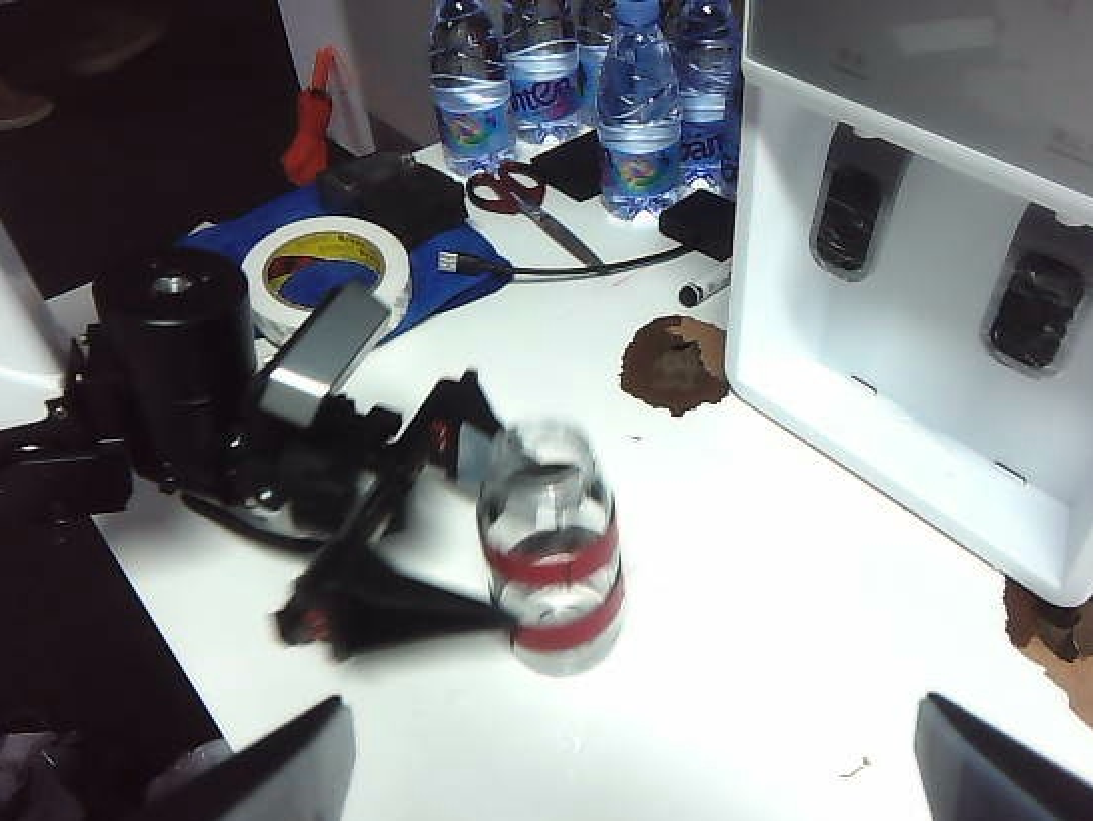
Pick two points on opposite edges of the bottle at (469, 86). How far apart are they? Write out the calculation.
True size ≈ 6.4 cm
Edges: (432, 89), (508, 84)
Size in pixels = √((508 - 432)² + (89 - 84)²) = 76 px
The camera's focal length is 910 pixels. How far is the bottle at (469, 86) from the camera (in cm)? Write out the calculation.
Depth = focal length × true size / size in pixels = 910 × 6.4 / 76 = 76.6 cm
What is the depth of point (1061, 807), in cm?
8.3
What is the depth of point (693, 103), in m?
0.753
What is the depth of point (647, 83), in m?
0.688
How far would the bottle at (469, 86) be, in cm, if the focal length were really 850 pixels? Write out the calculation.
Depth = focal length × true size / size in pixels = 850 × 6.4 / 76 = 71.6 cm
